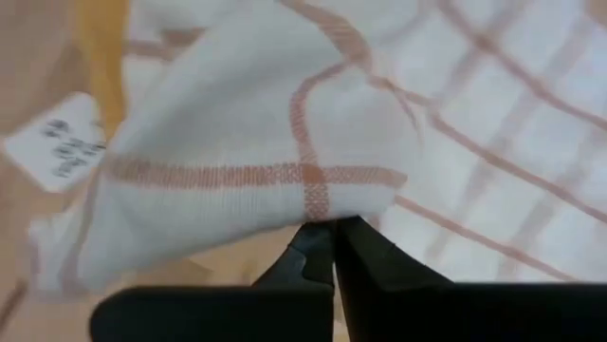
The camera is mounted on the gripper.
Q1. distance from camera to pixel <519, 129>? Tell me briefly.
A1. Looking through the camera, pixel <519, 129> is about 22.2 centimeters away.

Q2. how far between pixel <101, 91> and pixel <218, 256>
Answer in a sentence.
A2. Pixel <218, 256> lies at a distance from pixel <101, 91> of about 11.6 centimeters.

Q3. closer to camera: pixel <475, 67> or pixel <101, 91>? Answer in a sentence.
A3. Looking at pixel <475, 67> and pixel <101, 91>, the camera sits closer to pixel <101, 91>.

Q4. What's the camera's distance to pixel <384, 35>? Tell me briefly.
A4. The camera's distance to pixel <384, 35> comes out to 18.4 centimeters.

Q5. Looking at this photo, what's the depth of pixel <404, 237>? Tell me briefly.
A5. From the lens, pixel <404, 237> is about 22.1 centimeters away.

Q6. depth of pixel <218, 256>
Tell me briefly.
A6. The camera sees pixel <218, 256> at a depth of 19.6 centimeters.

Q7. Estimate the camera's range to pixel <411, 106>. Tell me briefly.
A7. By my estimate, pixel <411, 106> is 19.8 centimeters from the camera.

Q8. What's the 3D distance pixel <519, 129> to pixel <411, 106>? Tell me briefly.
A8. Pixel <519, 129> and pixel <411, 106> sit about 9.2 centimeters from each other.

